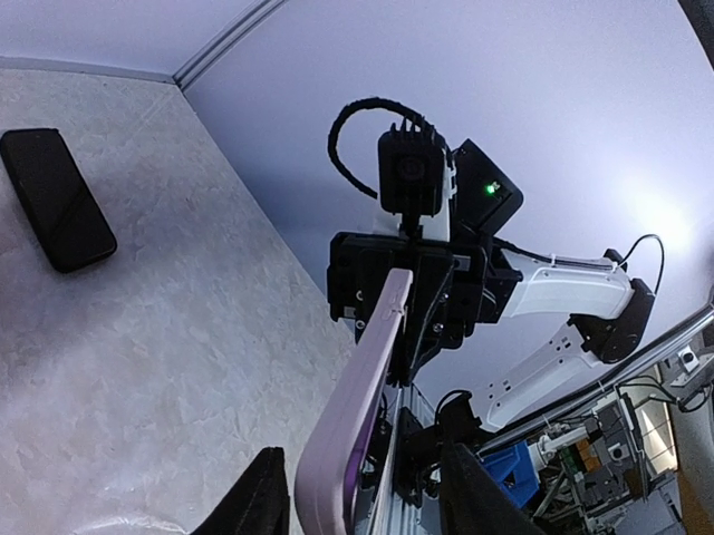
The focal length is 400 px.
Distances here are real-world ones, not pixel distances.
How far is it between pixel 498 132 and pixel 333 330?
44.3 cm

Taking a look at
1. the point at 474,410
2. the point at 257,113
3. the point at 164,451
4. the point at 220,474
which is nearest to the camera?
the point at 164,451

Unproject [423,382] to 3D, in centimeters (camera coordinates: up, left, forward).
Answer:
(-24.7, -14.0, 81.7)

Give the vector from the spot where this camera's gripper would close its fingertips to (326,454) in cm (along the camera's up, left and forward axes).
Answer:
(0.7, 0.9, -0.8)

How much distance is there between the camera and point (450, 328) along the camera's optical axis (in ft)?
0.821

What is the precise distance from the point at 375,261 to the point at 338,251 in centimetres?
2.9

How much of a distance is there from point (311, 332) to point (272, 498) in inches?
19.79

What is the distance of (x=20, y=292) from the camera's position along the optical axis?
0.707ft

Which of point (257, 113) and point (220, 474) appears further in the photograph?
point (257, 113)

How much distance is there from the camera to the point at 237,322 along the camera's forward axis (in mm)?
438

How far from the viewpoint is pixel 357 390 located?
109 mm

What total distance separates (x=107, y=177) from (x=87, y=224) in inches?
3.52

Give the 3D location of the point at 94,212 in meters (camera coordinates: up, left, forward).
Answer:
(0.052, 0.245, 0.307)

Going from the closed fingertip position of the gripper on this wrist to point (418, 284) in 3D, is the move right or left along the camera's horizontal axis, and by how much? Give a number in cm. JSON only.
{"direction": "right", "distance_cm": 3.2}

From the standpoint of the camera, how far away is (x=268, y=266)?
0.571 metres

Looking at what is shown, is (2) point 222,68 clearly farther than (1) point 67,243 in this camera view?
Yes

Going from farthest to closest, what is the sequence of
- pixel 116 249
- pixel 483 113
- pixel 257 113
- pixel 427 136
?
1. pixel 257 113
2. pixel 483 113
3. pixel 116 249
4. pixel 427 136

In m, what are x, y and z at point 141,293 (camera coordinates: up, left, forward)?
(-0.024, 0.204, 0.331)

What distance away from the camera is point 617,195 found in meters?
0.624

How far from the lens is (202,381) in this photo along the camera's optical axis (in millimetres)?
343

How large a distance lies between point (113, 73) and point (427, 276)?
0.562 meters

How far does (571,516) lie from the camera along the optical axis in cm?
272.5

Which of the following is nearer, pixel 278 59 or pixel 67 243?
pixel 67 243

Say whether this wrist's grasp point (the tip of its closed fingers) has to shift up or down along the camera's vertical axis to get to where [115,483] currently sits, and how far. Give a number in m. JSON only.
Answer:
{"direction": "down", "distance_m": 0.099}

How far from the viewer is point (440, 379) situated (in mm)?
809

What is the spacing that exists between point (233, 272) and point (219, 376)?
15.9cm

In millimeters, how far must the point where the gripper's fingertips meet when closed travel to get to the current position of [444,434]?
525
